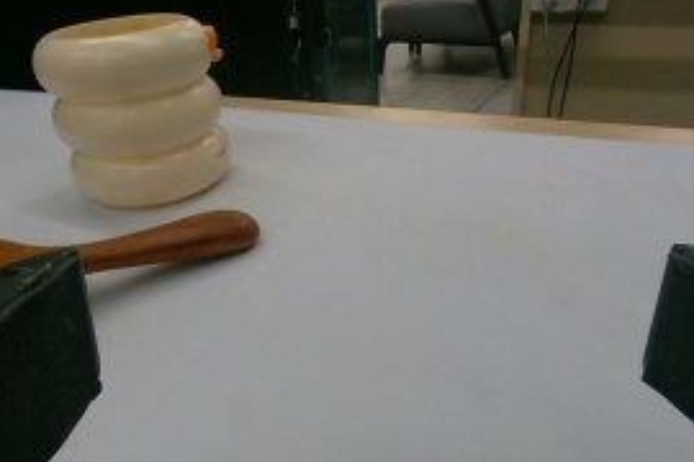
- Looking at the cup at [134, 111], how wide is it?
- 0.10 metres
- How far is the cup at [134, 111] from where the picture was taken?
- 0.31 metres
